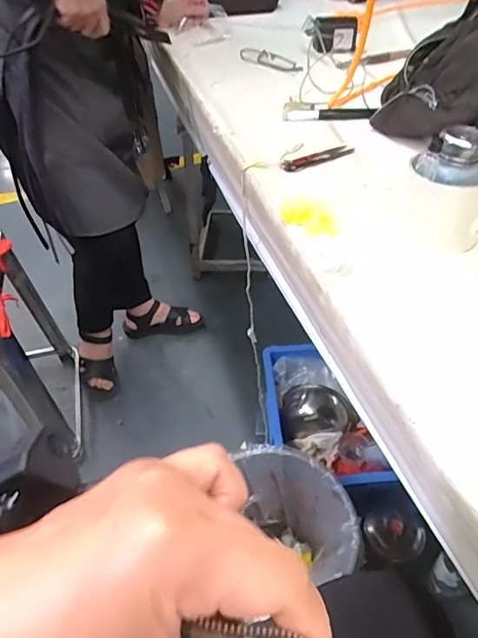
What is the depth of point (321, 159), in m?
0.62
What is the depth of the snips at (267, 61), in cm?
88.4
